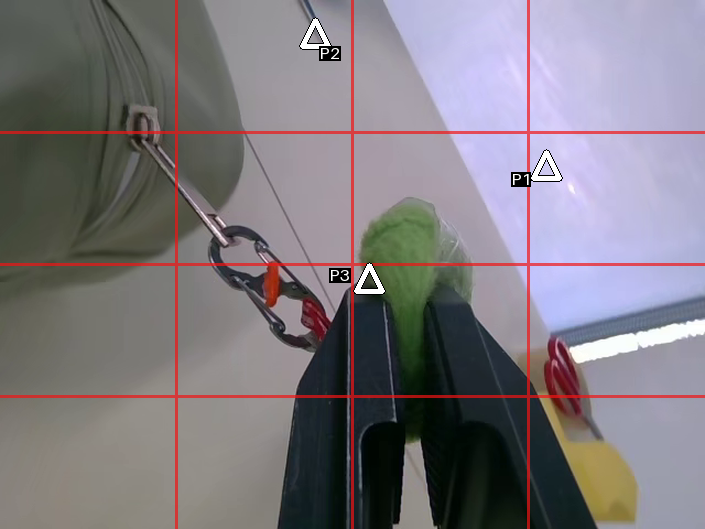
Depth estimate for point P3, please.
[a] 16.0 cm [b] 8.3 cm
b
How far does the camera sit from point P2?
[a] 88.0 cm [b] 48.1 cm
b
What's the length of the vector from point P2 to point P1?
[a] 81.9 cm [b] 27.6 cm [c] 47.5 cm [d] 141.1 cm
c
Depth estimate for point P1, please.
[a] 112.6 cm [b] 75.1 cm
b
